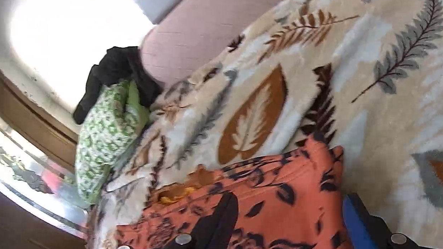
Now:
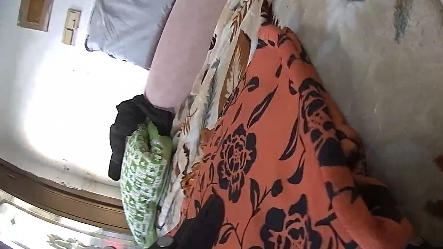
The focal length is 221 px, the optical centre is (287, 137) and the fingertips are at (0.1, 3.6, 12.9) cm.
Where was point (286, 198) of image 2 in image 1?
out of view
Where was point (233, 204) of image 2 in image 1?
out of view
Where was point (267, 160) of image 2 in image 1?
out of view
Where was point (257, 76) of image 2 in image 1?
[293, 189]
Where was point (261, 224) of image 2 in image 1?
out of view
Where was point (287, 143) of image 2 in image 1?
out of view
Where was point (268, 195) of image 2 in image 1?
out of view
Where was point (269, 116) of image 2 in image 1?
out of view
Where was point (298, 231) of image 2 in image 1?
out of view
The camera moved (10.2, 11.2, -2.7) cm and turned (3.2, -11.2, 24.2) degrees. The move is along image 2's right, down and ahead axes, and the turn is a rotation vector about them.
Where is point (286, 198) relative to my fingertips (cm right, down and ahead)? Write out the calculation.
Match in image 1: out of view, so can't triangulate
Estimated depth ~ 12.9 cm
Right of the camera = (x - centre x) * depth / focal length = (286 - 287) * 12.9 / 221 = -0.1 cm
Down from the camera = (y - centre y) * depth / focal length = (198 - 137) * 12.9 / 221 = 3.6 cm
Offset = (right, down, depth) - fingertips = (-0.1, 3.6, 12.9) - (0.1, 3.6, 12.9) = (-0.2, 0.0, 0.0) cm
Would closing now pinch that exact spot? yes
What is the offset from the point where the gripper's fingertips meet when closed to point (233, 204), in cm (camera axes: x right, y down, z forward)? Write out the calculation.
Match in image 1: out of view, so can't triangulate
Estimated depth ~ 18.9 cm
Right of the camera ~ -4.9 cm
Down from the camera ~ 6.1 cm
Offset = (right, down, depth) - fingertips = (-4.9, 6.1, 18.9) - (0.1, 3.6, 12.9) = (-5.0, 2.5, 6.0) cm
Would closing now pinch that exact spot? no
